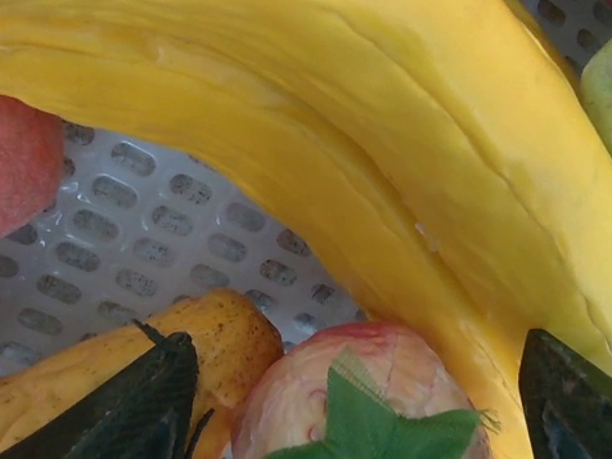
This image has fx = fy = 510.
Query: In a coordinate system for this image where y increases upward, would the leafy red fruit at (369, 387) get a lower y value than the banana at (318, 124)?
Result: yes
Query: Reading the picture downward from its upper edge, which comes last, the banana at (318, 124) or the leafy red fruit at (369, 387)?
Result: the leafy red fruit
